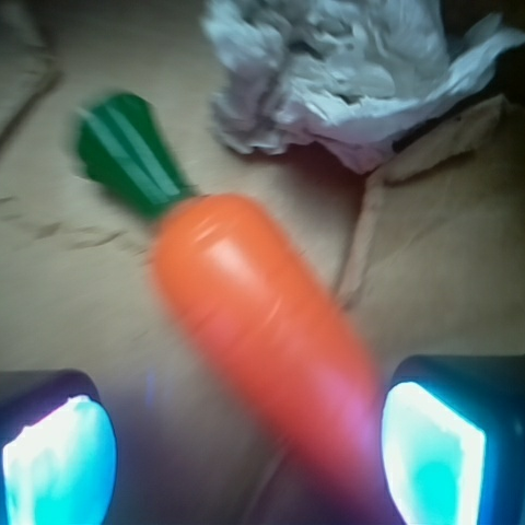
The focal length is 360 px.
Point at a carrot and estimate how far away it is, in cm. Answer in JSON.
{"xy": [256, 322], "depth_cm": 6.7}
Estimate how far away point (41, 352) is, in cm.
9.2
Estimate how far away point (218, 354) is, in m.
0.07
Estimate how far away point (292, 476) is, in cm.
8.5
